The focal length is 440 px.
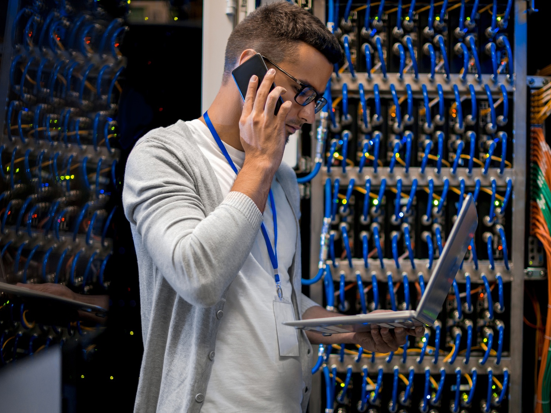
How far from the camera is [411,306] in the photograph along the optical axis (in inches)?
81.9

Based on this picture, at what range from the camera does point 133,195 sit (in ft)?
3.45

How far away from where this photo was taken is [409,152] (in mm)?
2033

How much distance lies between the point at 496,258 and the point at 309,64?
1.44 m

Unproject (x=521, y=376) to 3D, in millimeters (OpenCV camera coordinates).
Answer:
(1168, 805, 2106)

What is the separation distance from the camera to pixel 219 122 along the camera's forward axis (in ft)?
4.25

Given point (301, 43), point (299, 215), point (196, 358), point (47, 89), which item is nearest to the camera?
point (196, 358)

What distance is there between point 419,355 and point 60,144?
6.14ft

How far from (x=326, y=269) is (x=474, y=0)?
1.44 m

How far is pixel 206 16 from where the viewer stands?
6.61 ft

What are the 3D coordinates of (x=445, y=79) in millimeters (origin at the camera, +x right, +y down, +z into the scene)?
(789, -592, 2064)

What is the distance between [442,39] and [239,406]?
69.9 inches

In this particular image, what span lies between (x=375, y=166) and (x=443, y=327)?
83cm

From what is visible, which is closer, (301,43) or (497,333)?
(301,43)

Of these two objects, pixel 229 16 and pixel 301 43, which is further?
pixel 229 16

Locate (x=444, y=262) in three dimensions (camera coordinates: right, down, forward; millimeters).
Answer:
(383, 127, 1006)

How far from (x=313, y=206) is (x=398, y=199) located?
39 centimetres

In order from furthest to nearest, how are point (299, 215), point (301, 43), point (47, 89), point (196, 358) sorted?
point (47, 89) > point (299, 215) > point (301, 43) > point (196, 358)

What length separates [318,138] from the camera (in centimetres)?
203

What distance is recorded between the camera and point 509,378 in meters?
2.05

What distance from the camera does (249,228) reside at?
969 millimetres

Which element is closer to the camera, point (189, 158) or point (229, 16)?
point (189, 158)

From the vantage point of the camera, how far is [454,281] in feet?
6.73
